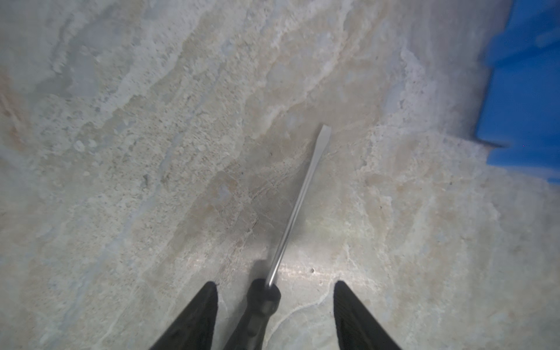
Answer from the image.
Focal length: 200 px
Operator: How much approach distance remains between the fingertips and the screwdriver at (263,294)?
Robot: About 1.7 cm, forward only.
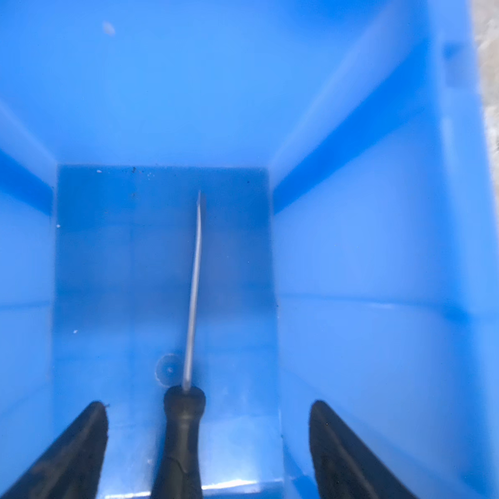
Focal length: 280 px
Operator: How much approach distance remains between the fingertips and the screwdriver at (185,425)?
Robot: About 2.4 cm, forward only.
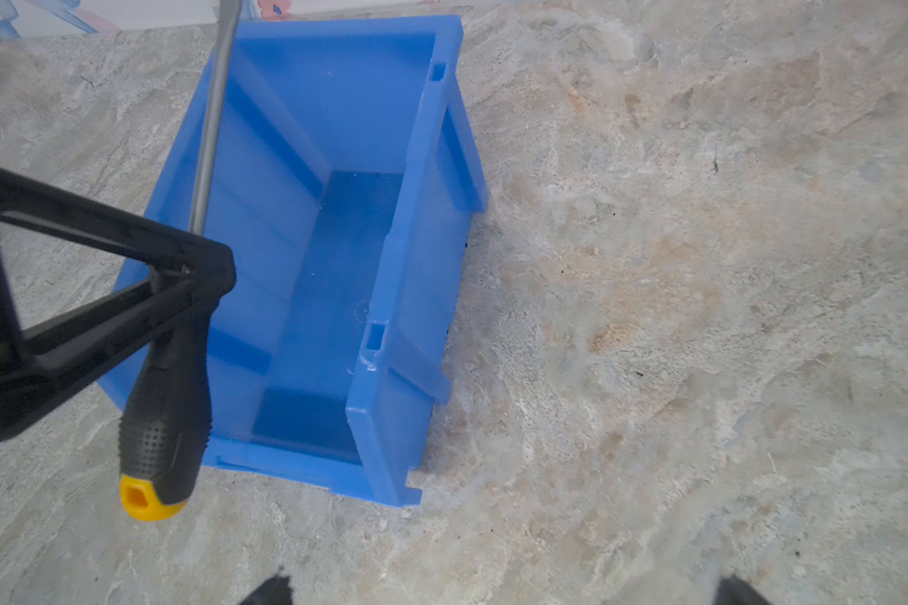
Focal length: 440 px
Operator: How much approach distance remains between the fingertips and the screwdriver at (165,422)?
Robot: About 6.3 cm, forward only.
